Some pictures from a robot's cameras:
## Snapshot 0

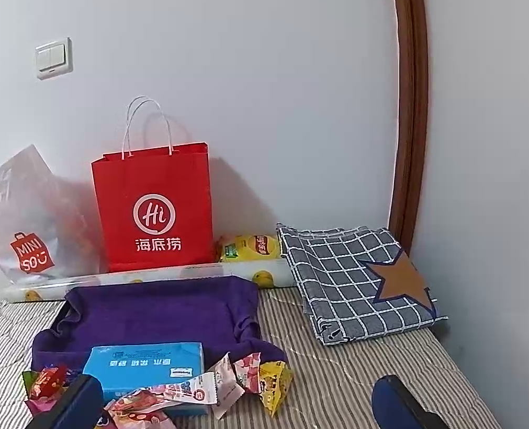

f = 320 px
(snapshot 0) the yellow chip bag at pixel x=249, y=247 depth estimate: 70.7 cm
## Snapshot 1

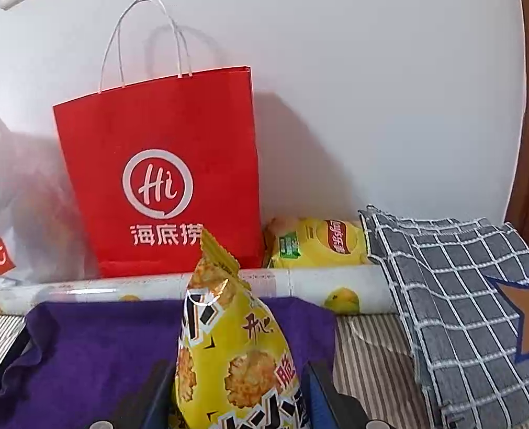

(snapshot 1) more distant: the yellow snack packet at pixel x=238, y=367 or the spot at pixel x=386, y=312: the spot at pixel x=386, y=312
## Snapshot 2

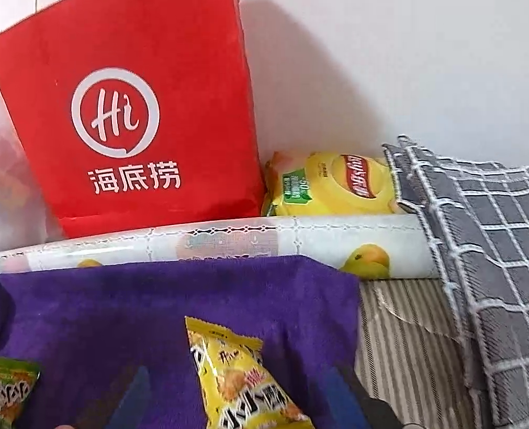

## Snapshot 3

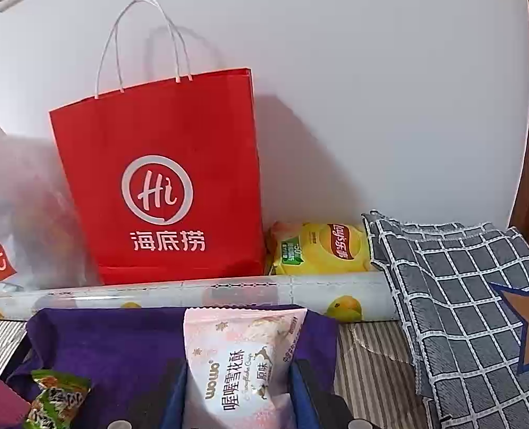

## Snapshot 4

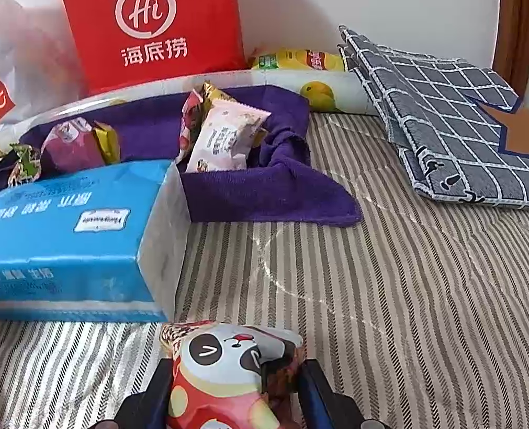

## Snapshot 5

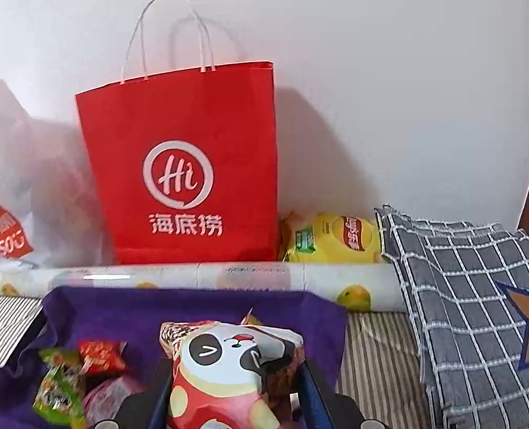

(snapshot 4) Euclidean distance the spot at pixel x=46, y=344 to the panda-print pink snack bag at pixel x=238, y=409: 14.5 cm
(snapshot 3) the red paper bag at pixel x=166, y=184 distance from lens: 33.6 cm
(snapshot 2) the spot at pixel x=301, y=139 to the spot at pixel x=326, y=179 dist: 7.0 cm
